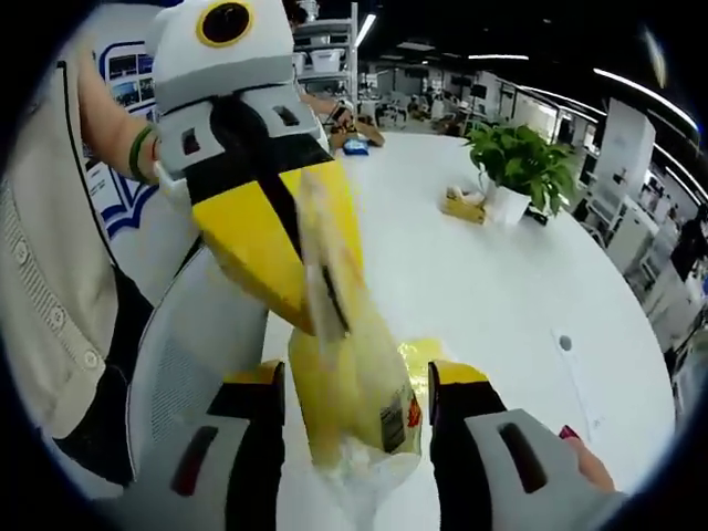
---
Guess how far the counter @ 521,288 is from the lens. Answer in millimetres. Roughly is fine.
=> Looks like 443 millimeters.
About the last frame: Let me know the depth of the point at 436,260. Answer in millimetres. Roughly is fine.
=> 518 millimeters, roughly.
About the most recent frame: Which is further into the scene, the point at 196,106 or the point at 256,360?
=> The point at 256,360, I'd say.
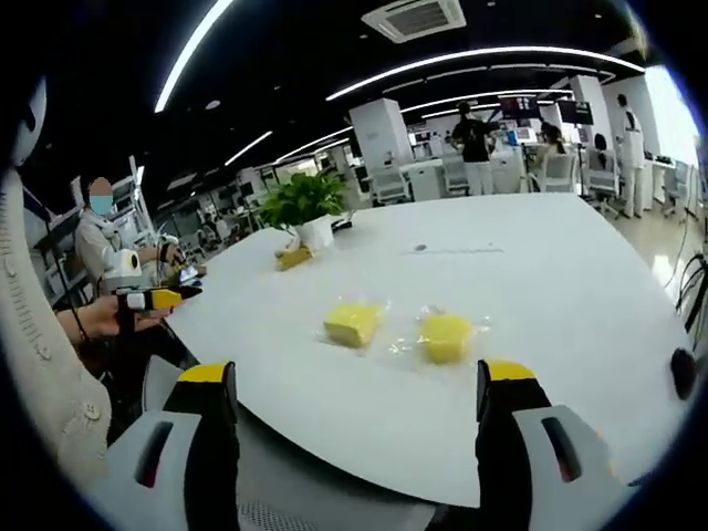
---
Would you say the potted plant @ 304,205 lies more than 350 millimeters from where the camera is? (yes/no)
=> Yes
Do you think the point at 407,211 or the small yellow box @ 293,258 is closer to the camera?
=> The small yellow box @ 293,258 is closest.
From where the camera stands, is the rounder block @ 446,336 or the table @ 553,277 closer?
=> The rounder block is closer.
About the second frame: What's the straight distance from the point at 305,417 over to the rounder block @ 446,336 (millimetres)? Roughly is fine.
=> Close to 243 millimeters.
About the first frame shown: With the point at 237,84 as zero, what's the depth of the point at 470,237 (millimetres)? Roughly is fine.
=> By about 499 millimeters.
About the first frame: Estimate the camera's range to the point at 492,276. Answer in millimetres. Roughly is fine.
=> About 476 millimeters from the camera.
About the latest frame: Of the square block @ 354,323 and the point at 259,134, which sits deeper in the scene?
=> I'd go with the point at 259,134.
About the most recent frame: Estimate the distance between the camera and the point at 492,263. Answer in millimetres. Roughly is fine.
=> Roughly 495 millimeters from the viewpoint.
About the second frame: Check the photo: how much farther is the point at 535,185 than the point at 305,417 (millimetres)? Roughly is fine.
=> Around 1733 millimeters, I think.
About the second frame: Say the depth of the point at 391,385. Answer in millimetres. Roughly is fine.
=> Estimated at 306 millimeters.
